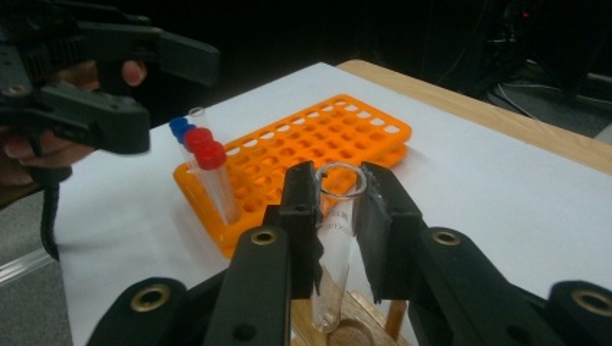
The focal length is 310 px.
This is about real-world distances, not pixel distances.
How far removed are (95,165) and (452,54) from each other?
4.805 feet

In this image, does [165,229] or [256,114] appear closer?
[165,229]

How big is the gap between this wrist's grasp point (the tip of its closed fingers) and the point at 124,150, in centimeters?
9.2

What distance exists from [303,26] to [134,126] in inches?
53.02

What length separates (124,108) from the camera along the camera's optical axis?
0.129 meters

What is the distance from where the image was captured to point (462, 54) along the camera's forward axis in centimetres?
141.0

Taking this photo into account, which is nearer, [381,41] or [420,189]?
[420,189]

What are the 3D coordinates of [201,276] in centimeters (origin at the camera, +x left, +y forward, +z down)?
(9.4, 28.5, 9.3)

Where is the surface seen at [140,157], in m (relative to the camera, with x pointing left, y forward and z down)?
(0.229, 0.435, -0.022)

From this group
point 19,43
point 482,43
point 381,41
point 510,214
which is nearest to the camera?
point 19,43

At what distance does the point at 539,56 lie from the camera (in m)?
1.699

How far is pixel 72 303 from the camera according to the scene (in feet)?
0.902

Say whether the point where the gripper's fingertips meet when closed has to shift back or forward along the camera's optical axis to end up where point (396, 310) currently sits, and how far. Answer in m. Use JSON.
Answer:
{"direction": "forward", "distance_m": 0.066}

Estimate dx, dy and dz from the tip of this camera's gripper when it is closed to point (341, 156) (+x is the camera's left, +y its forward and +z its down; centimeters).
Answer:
(-2.9, 21.6, -2.6)

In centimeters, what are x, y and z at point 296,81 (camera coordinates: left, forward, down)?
(1.5, 57.5, -17.0)

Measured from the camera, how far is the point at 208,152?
218 millimetres

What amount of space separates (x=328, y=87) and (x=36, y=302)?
1222 millimetres

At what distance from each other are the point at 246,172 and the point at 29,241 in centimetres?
140.8

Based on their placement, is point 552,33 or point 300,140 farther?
point 552,33

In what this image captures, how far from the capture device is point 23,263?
3.814 feet

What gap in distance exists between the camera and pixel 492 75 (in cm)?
164.4

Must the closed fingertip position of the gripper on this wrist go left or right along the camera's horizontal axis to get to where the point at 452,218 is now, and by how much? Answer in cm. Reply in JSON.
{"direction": "right", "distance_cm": 13.7}

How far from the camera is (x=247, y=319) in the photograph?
0.155 feet

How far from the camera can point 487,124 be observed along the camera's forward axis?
1.485ft

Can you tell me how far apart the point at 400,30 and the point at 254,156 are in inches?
54.96

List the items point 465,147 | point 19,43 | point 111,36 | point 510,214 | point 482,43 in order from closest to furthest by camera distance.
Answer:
point 19,43
point 111,36
point 510,214
point 465,147
point 482,43

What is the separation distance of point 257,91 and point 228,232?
1.175 ft
